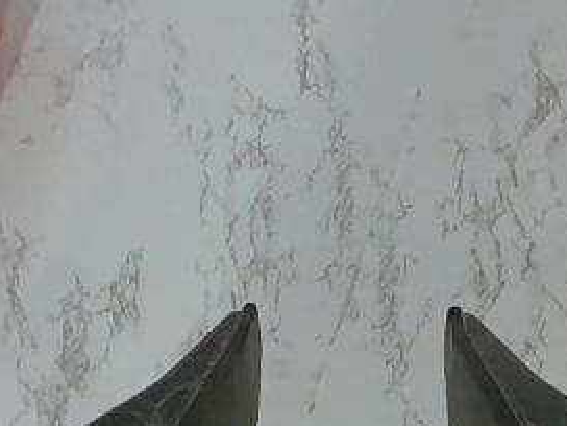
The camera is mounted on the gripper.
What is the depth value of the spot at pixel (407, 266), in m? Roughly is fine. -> 0.41 meters
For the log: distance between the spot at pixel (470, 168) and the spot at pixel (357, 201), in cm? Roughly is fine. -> 6 centimeters
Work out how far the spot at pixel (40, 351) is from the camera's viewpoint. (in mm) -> 529 millimeters
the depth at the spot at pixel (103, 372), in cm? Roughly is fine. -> 50 centimeters
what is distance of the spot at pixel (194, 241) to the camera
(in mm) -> 491 millimeters
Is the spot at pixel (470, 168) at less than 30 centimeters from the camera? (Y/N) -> N
